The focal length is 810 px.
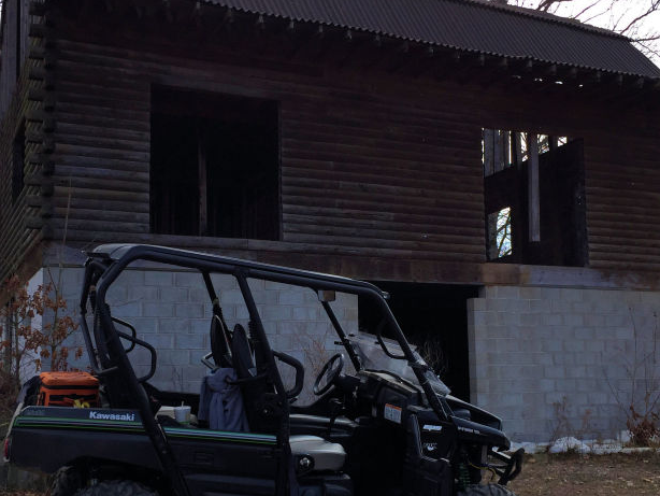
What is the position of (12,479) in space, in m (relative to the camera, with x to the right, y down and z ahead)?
(-2.86, 2.08, 7.23)

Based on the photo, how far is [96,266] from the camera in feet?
16.5

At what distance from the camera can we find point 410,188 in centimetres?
1241

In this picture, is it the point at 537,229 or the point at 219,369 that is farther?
the point at 537,229

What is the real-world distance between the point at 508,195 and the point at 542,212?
1.36 meters

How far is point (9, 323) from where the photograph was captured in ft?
36.3

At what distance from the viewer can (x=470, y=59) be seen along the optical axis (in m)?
12.0

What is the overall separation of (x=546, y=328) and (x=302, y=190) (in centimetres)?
462

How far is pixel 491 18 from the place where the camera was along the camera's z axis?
15.0 metres

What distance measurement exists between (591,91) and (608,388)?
16.1 feet

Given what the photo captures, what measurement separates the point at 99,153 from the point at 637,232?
8.98m

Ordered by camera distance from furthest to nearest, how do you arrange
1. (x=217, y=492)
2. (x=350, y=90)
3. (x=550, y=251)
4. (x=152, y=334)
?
(x=550, y=251) > (x=350, y=90) > (x=152, y=334) > (x=217, y=492)

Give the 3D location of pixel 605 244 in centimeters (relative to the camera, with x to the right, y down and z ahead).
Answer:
(466, -5, 1355)

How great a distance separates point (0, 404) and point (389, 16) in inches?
340

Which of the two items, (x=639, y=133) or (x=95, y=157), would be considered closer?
(x=95, y=157)

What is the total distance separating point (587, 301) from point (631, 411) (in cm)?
193

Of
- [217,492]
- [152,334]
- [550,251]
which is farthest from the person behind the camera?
[550,251]

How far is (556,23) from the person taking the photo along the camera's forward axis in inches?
632

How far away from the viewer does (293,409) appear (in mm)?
5535

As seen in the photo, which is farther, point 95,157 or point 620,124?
point 620,124

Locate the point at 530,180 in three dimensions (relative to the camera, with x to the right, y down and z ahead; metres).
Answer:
(3.47, -1.16, 13.94)

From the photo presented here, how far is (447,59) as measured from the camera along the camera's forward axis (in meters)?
12.1

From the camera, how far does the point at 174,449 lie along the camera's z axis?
4.60 meters
